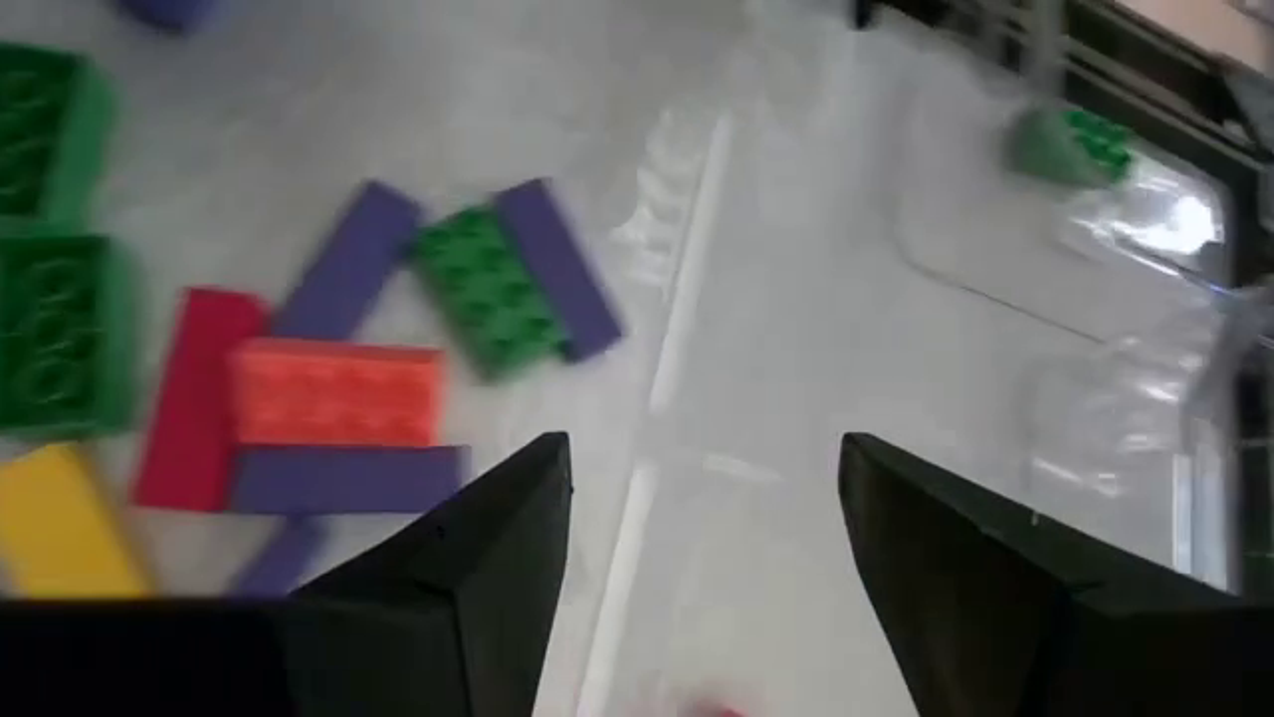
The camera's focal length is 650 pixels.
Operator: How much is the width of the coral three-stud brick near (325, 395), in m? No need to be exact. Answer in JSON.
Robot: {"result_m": 0.03}
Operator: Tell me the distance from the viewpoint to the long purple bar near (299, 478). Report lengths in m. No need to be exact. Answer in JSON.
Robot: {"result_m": 0.22}
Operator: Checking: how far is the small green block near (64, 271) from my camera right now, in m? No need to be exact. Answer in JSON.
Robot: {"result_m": 0.21}
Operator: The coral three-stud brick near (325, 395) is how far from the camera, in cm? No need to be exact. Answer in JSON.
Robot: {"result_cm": 22}
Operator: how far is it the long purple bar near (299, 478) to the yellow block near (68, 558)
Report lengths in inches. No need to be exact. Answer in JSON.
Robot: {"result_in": 3}
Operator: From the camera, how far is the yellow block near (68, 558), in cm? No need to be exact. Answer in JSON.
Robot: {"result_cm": 20}
